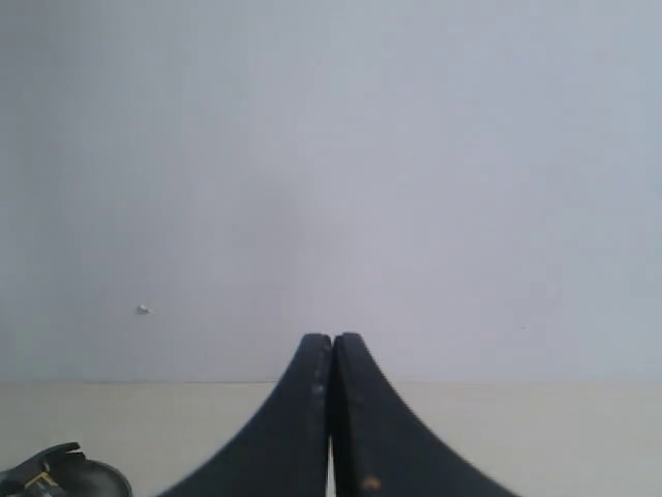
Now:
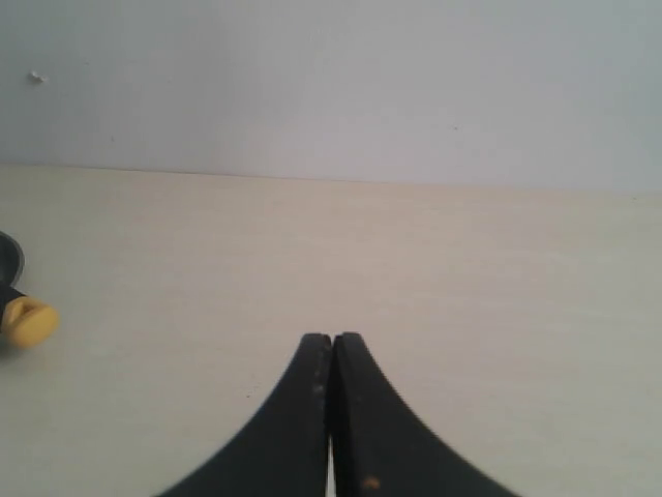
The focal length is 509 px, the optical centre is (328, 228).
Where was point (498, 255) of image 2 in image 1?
[588, 468]
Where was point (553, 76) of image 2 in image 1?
[608, 274]
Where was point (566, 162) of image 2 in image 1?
[641, 351]
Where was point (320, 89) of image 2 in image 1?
[387, 300]
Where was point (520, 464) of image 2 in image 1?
out of view
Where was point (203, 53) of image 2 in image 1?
[283, 279]
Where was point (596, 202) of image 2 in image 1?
out of view
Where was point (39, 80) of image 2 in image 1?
[147, 311]
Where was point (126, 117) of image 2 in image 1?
[218, 336]
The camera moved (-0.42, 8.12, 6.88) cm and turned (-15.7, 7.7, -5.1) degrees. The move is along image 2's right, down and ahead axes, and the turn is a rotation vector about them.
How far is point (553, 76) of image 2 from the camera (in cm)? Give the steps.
In image 1: (608, 274)
Lens distortion: small
Corrected for the turn = (608, 274) rotated by (15.7, -7.7, 5.1) degrees = (527, 155)
Shift in y = 155 - 76 = 79 px
Pixels from centre = 155 - 228 = -73 px
Depth = (focal length · move down - pixels from centre · move ahead) / shift = (509 · 8.12 - (-73) · 6.88) / 79 = (4133.08 - (-502.24)) / 79 = 4635.32 / 79 = 58.7 cm
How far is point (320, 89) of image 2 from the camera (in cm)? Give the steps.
In image 1: (387, 300)
Lens distortion: small
Corrected for the turn = (387, 300) rotated by (15.7, -7.7, 5.1) degrees = (318, 161)
Shift in y = 161 - 89 = 72 px
Pixels from centre = 161 - 228 = -67 px
Depth = (focal length · move down - pixels from centre · move ahead) / shift = (509 · 8.12 - (-67) · 6.88) / 72 = (4133.08 - (-460.96)) / 72 = 4594.04 / 72 = 63.8 cm
